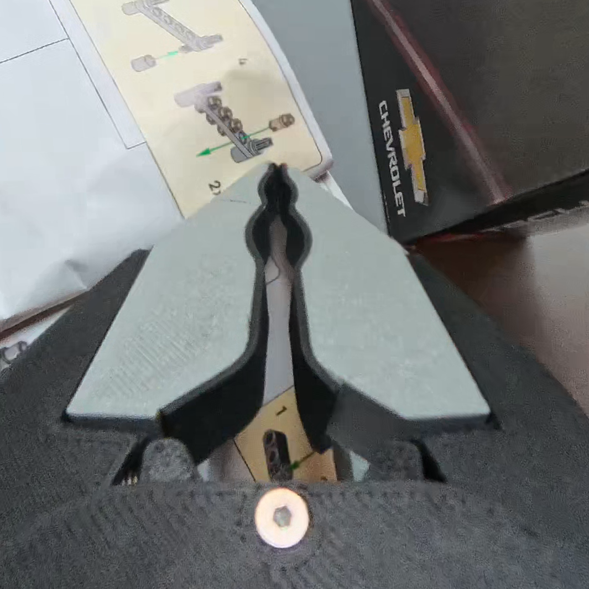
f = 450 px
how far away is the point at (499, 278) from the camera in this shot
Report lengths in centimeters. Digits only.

18.4

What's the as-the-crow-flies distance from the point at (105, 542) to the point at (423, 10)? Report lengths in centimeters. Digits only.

15.9

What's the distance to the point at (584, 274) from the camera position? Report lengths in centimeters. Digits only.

19.8

